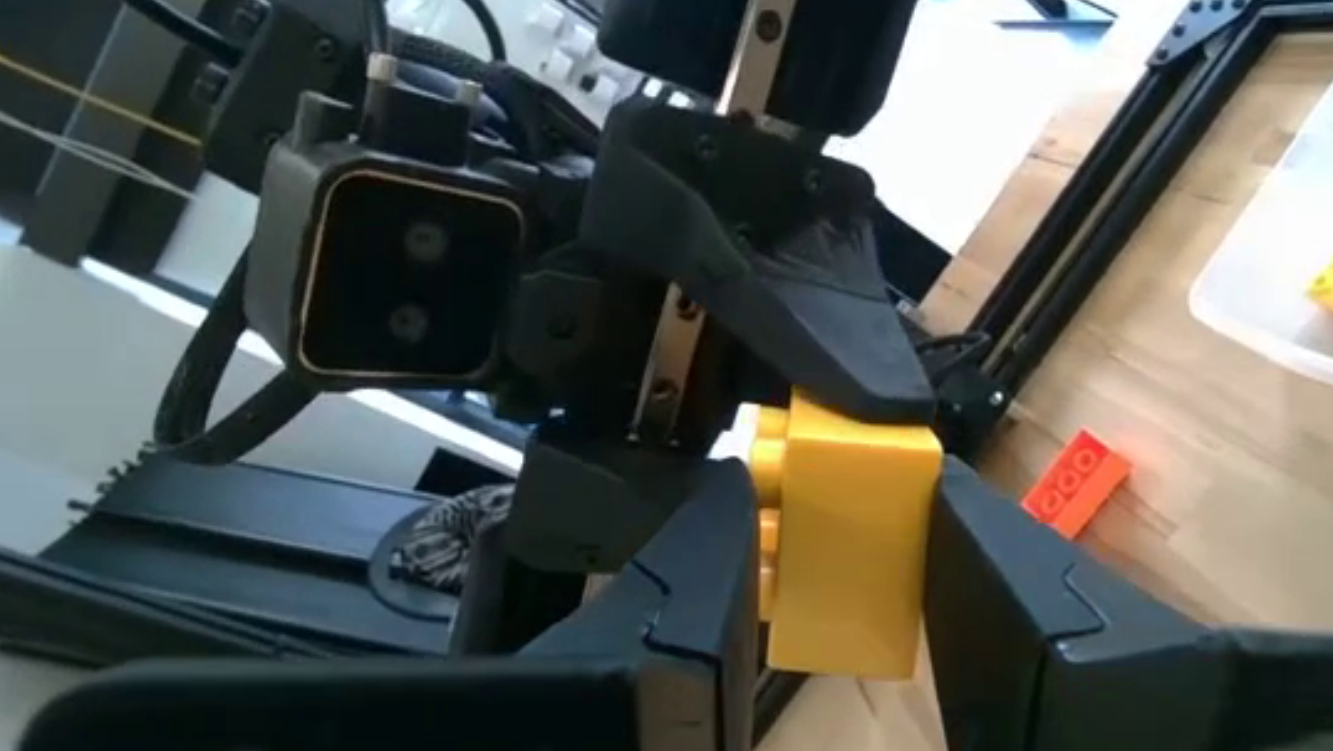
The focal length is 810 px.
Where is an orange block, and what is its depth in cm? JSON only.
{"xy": [1083, 477], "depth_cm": 48.1}
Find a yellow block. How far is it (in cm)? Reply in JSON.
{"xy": [843, 469], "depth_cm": 9.8}
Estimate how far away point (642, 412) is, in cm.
18.3
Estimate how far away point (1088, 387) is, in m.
0.536
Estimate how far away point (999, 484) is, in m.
0.566
